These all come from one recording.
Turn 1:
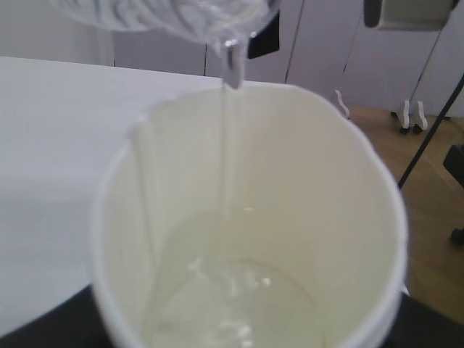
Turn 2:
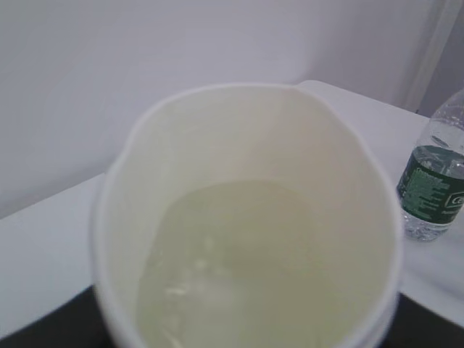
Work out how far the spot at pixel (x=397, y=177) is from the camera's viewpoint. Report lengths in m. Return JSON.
{"value_m": 0.46}
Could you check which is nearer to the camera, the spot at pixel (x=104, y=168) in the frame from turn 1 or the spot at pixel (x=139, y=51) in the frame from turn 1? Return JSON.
{"value": "spot at pixel (x=104, y=168) in the frame from turn 1"}
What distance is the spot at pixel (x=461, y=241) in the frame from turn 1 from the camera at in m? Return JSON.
{"value_m": 1.35}
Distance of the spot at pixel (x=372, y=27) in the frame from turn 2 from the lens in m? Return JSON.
{"value_m": 0.84}
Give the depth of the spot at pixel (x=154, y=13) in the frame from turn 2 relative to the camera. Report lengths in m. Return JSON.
{"value_m": 0.36}
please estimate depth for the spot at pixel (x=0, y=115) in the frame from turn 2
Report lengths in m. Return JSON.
{"value_m": 0.29}
